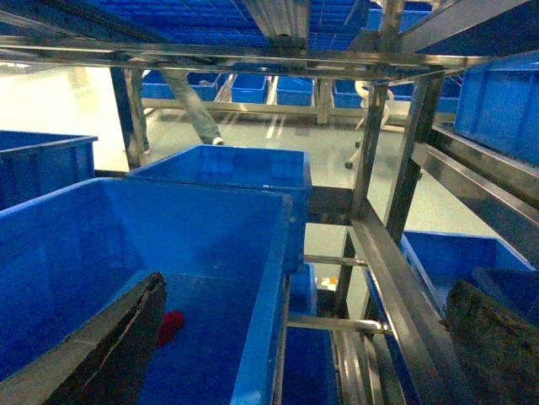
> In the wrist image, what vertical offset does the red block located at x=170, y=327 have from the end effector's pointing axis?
down 278 mm
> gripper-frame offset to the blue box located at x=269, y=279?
left 15 mm; down 125 mm; forward 143 mm
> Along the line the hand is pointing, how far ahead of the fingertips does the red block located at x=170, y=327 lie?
~220 mm
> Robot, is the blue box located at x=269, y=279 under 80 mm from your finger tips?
no
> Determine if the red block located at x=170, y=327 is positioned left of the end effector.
yes
